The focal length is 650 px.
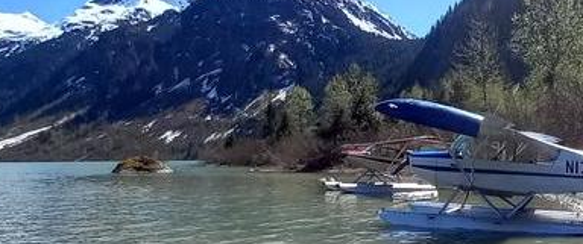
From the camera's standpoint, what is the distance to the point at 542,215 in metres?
18.8

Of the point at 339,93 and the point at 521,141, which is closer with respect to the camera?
the point at 521,141

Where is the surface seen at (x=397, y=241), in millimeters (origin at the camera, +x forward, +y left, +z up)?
(17505, -2884, -3241)

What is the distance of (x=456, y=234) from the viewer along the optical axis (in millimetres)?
18367

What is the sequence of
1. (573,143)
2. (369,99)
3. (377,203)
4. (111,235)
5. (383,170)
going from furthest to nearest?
(369,99) > (383,170) > (573,143) > (377,203) > (111,235)

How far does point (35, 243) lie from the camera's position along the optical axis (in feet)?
68.6

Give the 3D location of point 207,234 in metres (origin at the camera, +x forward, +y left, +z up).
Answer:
(20.75, 2.51, -3.44)

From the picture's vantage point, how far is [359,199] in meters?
31.9

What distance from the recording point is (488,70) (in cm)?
5345

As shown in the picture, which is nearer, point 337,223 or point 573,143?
point 337,223

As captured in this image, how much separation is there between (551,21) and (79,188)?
3725 cm

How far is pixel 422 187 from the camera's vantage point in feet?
118

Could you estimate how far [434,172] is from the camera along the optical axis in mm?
19080

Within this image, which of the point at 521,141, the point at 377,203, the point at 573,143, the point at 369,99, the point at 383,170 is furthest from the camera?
the point at 369,99

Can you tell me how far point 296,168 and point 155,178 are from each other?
1414 cm

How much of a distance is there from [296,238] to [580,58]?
29.3m

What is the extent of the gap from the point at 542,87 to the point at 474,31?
12799 mm

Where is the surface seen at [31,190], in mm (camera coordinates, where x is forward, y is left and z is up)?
(54307, 20001, -5247)

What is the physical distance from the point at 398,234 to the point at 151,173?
6244 centimetres

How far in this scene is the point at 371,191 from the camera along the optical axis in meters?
33.8

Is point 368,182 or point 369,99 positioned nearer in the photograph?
point 368,182

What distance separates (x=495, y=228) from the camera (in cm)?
1819

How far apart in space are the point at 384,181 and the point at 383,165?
13327 millimetres
